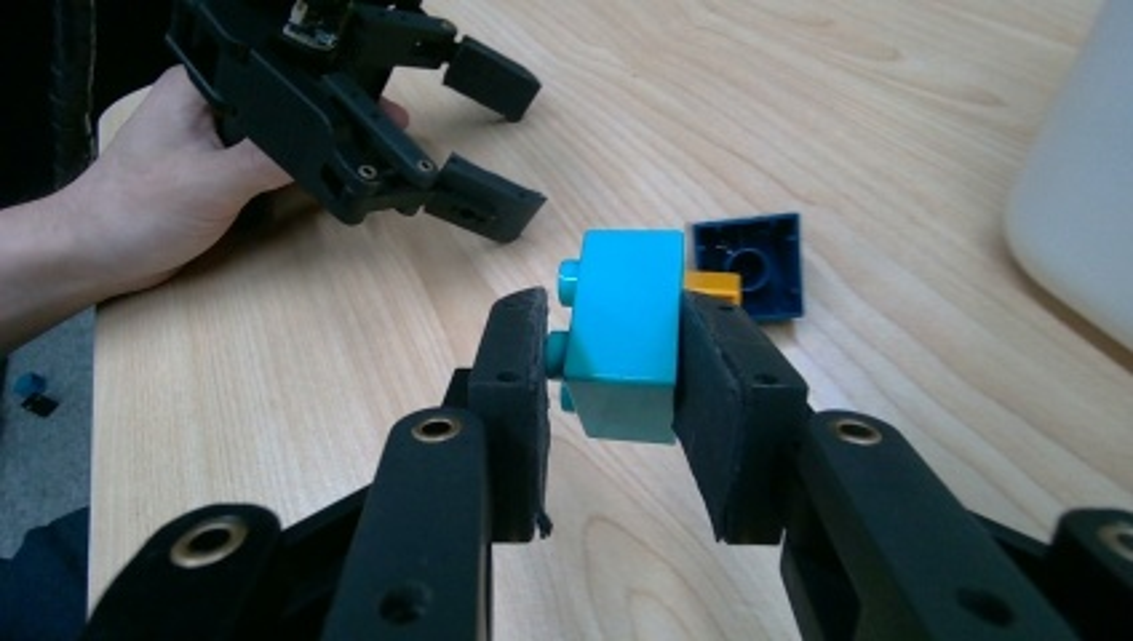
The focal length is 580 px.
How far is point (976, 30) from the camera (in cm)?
26.0
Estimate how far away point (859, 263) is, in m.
0.194
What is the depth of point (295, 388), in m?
0.203
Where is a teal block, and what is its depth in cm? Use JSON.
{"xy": [610, 359], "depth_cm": 10.1}
